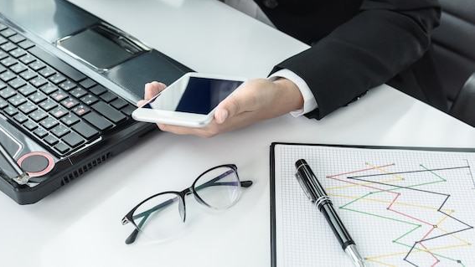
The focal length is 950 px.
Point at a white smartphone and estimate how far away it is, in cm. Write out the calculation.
Position in the image: (188, 100)
Edges: (135, 119), (246, 79)
Size in the image = √((246 - 135)² + (119 - 79)²) = 118 px
Real size ≈ 12.2 cm
Distance = focal length · real size / size in the image = 950 · 12.2 / 118 = 98.2 cm
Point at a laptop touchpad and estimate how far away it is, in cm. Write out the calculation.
Position in the image: (100, 47)
Edges: (56, 43), (145, 50)
Size in the image = √((145 - 56)² + (50 - 43)²) = 89 px
Real size ≈ 10.6 cm
Distance = focal length · real size / size in the image = 950 · 10.6 / 89 = 113.1 cm
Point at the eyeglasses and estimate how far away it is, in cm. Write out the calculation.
Position in the image: (173, 202)
Edges: (126, 239), (250, 181)
Size in the image = √((250 - 126)² + (239 - 181)²) = 137 px
Real size ≈ 13.4 cm
Distance = focal length · real size / size in the image = 950 · 13.4 / 137 = 92.9 cm
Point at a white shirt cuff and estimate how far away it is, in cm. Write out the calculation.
Position in the image: (302, 89)
Edges: (282, 69), (312, 110)
Size in the image = √((312 - 282)² + (110 - 69)²) = 51 px
Real size ≈ 5.6 cm
Distance = focal length · real size / size in the image = 950 · 5.6 / 51 = 104.3 cm
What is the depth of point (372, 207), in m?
0.917
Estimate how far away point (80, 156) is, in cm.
94.5
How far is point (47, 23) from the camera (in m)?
1.171
